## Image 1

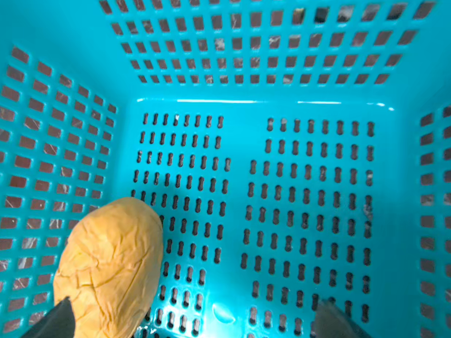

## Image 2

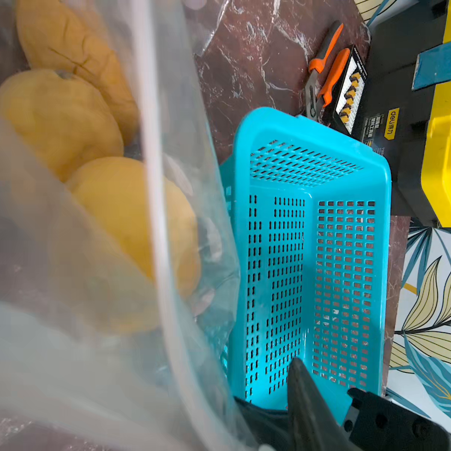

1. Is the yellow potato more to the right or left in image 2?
left
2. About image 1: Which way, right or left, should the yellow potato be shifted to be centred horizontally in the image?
right
